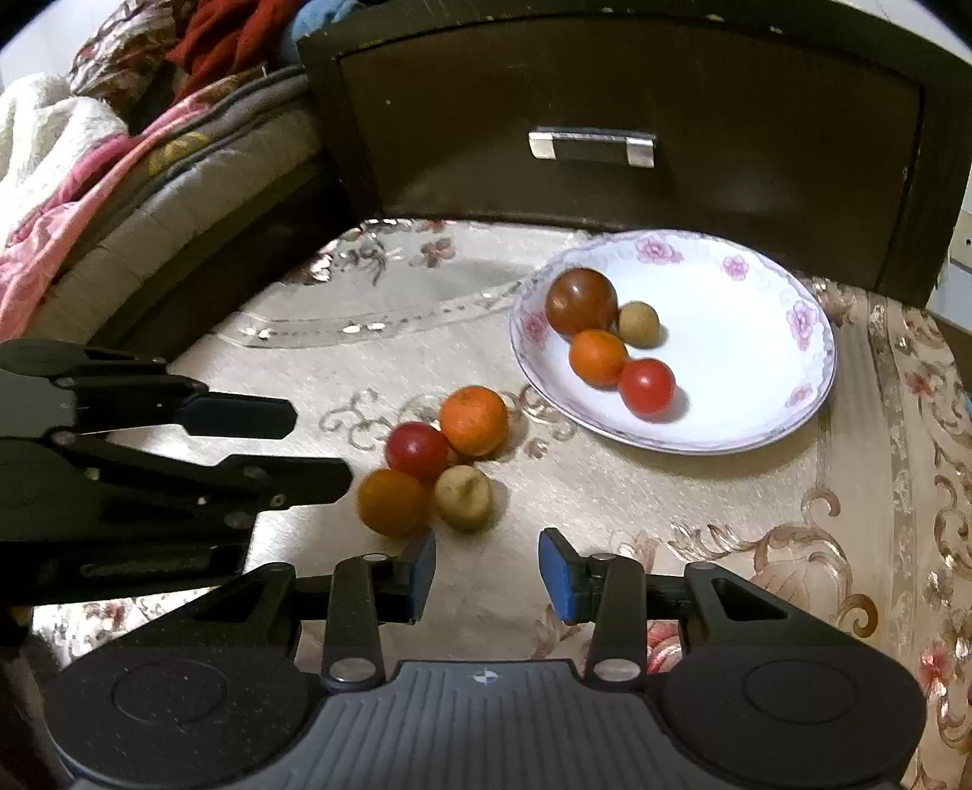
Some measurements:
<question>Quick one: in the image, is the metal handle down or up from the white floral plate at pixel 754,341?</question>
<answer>up</answer>
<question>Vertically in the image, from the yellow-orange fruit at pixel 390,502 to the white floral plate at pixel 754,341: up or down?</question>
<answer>up</answer>
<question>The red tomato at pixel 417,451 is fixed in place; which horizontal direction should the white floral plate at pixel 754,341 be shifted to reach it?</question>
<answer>left</answer>
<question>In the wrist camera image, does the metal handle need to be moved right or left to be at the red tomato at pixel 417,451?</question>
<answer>left</answer>
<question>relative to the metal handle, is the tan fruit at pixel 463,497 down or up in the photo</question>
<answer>down</answer>
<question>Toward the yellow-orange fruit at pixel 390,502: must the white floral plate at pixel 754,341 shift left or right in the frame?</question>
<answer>left</answer>
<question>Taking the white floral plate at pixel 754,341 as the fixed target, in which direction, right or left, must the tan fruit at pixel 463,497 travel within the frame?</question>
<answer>right</answer>
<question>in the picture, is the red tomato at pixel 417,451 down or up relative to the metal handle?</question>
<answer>down</answer>
